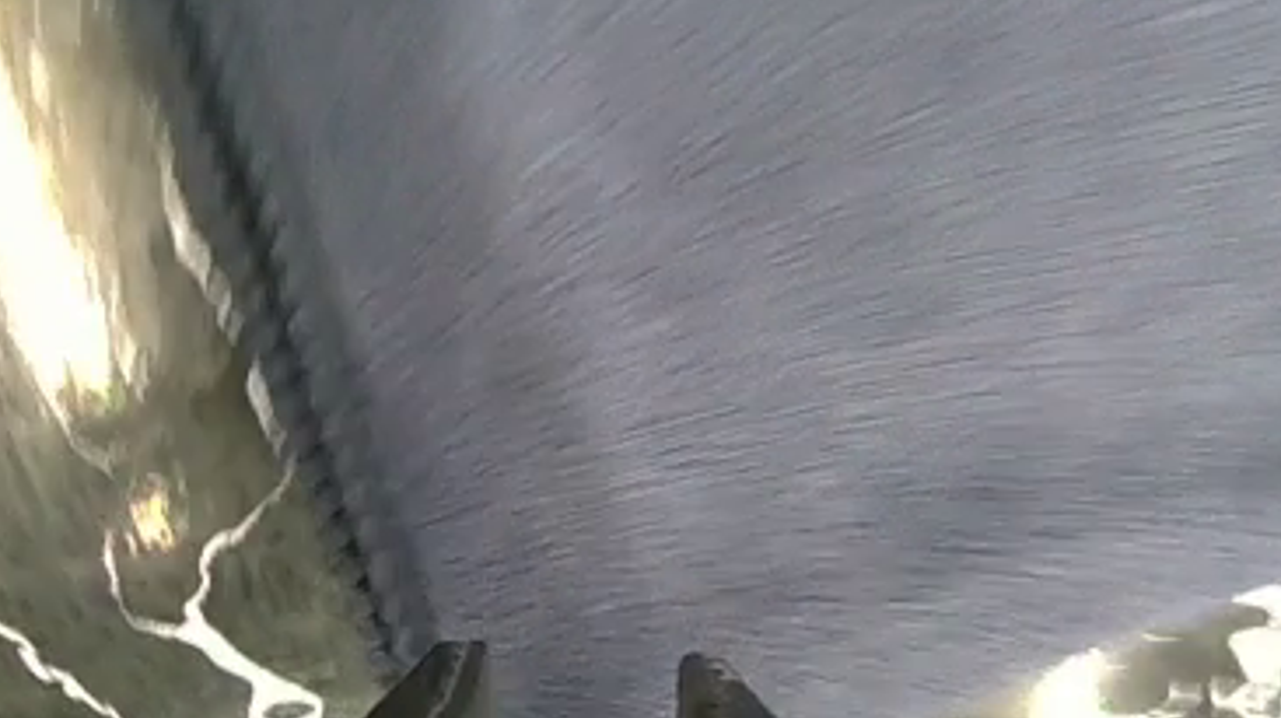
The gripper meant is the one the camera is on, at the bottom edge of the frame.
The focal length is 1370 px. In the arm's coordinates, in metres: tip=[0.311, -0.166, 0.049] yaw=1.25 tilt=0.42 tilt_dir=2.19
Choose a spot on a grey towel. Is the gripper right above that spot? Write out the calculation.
Grey towel: at (939, 169)
Spot straight below the gripper: (512, 513)
Error right in the image ≈ 0.054 m
Error up in the image ≈ 0.043 m
Image right, in the arm's axes = (cos(yaw), sin(yaw)) = (cos(1.25), sin(1.25)) = (0.315, 0.949)
Image up, in the arm's axes = (-sin(yaw), cos(yaw)) = (-0.949, 0.315)
Move = error right · image right + error up · image up = 0.054 · (0.315, 0.949) + 0.043 · (-0.949, 0.315) = (-0.024, 0.065) m
New position = tip + move = (0.311, -0.166) + (-0.024, 0.065) = (0.287, -0.101) m
Distance to move = √((-0.024)² + 0.065²) = 0.069 m
Lined up (within 0.02 m)? 0.069 ≥ 0.02, so no
